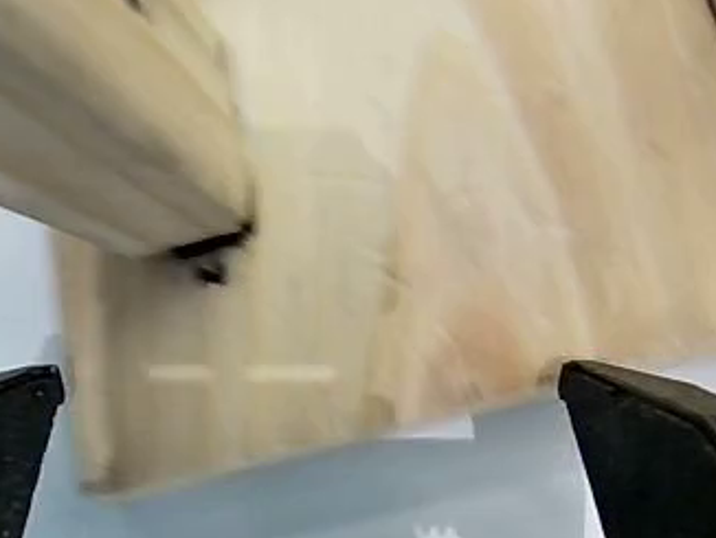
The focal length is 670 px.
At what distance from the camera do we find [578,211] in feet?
0.39

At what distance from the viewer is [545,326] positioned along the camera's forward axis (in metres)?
0.11

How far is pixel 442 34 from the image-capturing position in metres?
0.13

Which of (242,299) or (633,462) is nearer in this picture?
(633,462)

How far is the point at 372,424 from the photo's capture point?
101 millimetres

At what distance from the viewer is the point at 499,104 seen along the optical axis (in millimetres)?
124

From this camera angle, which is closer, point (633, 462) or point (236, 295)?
point (633, 462)

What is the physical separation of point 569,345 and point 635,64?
0.183 feet

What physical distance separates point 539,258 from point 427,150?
0.03 m

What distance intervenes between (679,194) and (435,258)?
46 millimetres

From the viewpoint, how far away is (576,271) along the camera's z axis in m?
0.12

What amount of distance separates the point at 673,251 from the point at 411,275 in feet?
0.15

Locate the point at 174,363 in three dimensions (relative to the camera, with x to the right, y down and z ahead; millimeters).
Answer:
(-29, 15, 103)

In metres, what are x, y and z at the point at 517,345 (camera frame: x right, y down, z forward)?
(0.026, 0.013, 0.109)

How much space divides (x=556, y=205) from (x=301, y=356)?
0.05 meters

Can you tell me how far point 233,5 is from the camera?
4.92 inches

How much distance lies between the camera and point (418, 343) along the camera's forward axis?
0.11m

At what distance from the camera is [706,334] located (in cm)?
11.6

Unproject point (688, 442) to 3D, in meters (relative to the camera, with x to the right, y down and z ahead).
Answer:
(0.034, 0.018, 0.070)

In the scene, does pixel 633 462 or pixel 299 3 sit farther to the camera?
pixel 299 3
